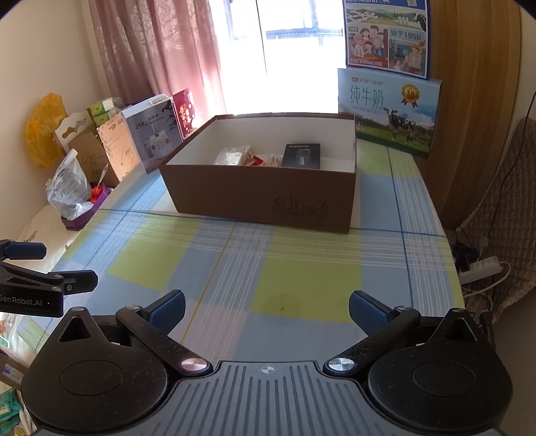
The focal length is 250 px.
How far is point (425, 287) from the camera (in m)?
0.309
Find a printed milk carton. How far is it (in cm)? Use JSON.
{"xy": [388, 111], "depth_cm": 52.8}
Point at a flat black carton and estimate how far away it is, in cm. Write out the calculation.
Location: (301, 156)
Opposite edges: (283, 155), (320, 156)
Apparent span = √((320 − 283)² + (156 − 155)²) = 37 px
True span ≈ 7.9 cm
Distance from the camera = focal length × true span ÷ apparent span = 250 × 7.9 ÷ 37 = 53.4 cm
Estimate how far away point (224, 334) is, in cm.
30.5
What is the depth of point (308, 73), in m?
1.492
